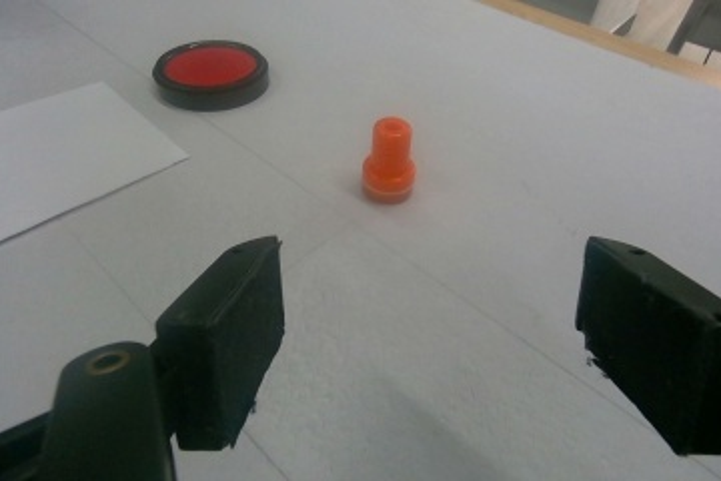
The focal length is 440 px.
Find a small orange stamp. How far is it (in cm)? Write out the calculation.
Position in the image: (389, 159)
Edges: (389, 117), (389, 203)
Apparent size = 203 - 117 = 86 px
Real size: about 4.0 cm
Distance from the camera = focal length * real size / apparent size = 440 * 4.0 / 86 = 20.5 cm
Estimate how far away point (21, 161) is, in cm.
21.6
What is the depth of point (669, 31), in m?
2.11
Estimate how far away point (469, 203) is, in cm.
21.9
